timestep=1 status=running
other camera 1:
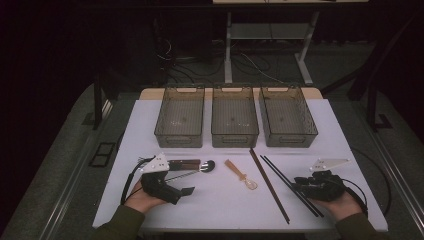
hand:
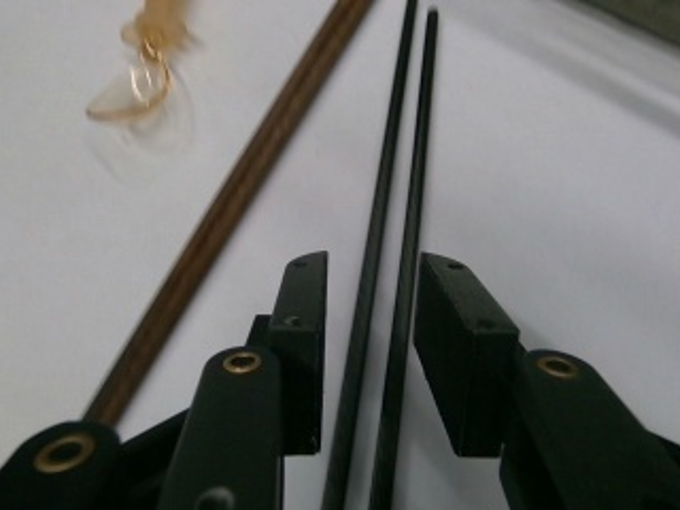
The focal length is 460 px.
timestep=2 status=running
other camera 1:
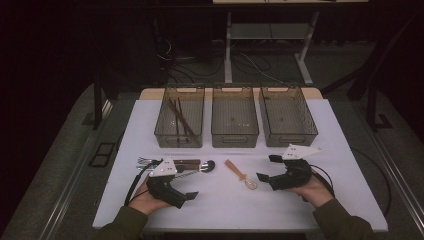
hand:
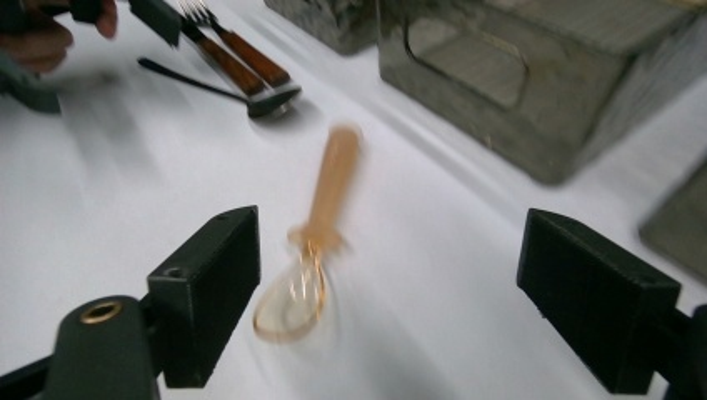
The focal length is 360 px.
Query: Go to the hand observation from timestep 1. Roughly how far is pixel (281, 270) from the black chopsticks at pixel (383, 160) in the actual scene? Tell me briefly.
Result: About 5.0 cm apart.
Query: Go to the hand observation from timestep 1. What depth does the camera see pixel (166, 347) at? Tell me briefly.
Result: That's 13.4 cm.
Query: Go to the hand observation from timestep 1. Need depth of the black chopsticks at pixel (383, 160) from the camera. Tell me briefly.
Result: 15.4 cm or so.
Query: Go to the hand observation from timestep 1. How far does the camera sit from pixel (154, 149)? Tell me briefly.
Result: About 16.6 cm.
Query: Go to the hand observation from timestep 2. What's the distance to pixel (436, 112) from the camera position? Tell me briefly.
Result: It's 23.2 cm away.
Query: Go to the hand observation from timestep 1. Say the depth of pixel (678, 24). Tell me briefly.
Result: I'd estimate 15.8 cm.
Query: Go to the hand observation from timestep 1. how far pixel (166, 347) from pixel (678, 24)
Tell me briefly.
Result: About 19.7 cm apart.
